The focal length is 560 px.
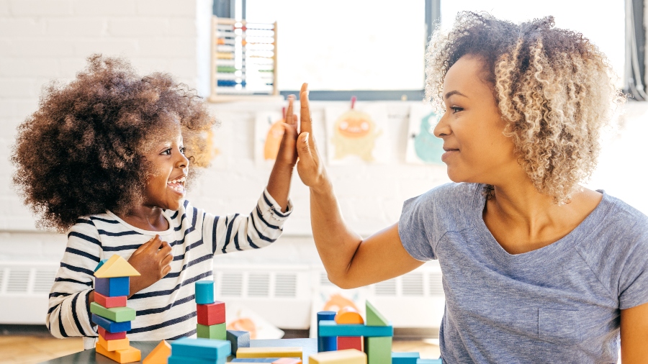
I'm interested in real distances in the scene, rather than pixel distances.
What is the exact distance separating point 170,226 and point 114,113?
27 centimetres

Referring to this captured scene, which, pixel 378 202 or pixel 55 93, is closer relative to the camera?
pixel 55 93

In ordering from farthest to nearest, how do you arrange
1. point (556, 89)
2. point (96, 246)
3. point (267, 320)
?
point (267, 320) → point (96, 246) → point (556, 89)

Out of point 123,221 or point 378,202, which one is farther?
point 378,202

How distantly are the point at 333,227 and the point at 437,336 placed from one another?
4.46 feet

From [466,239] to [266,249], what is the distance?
157 cm

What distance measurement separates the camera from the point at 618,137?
7.74 ft

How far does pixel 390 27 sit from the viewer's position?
2.54 m

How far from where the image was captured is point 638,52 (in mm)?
2488

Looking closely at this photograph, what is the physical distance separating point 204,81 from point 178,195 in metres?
1.34

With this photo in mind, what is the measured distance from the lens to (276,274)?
2.33 m

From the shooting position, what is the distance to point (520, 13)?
2.48m

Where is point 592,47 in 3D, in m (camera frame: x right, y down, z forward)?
(0.43, -0.22, 0.90)

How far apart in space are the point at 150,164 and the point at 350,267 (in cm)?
48

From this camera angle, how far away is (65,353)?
2033mm

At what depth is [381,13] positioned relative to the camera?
2.54 metres

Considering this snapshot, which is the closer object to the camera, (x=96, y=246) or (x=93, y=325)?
(x=93, y=325)

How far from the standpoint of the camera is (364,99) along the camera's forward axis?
2.56 m

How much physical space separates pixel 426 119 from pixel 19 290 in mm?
1857

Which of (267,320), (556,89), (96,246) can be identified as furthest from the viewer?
(267,320)

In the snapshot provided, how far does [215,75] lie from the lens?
237 cm

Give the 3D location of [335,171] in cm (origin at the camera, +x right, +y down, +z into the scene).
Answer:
(5, -5, 240)

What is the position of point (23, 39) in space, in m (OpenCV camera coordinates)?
(-1.27, -0.60, 2.34)
